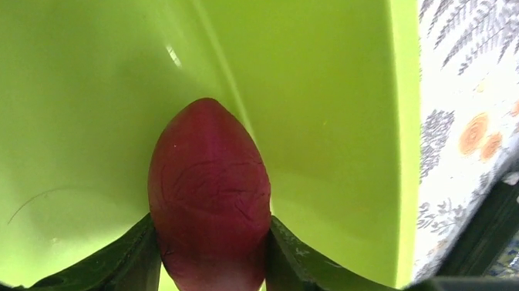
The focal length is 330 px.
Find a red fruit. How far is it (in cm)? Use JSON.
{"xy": [207, 176], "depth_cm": 11.0}
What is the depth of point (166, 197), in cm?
11.4
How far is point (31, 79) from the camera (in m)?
0.11
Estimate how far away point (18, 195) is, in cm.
12.1
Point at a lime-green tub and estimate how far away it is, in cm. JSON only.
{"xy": [44, 78], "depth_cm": 10.9}
